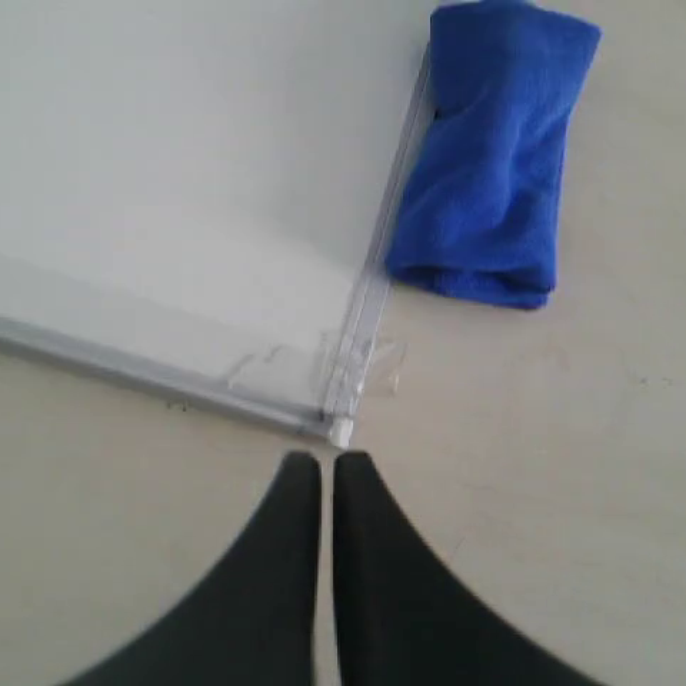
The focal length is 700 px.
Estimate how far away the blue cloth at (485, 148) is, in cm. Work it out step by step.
Actual span ~ 6.9 cm
Edges: (426, 137), (562, 163)
Span in pixels = sqrt((562 - 426)**2 + (163 - 137)**2) = 138 px
Distance from the camera = focal length * actual span / span in pixels = 700 * 6.9 / 138 = 35.0 cm
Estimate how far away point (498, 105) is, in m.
0.33
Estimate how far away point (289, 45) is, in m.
0.37
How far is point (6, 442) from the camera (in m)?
0.30
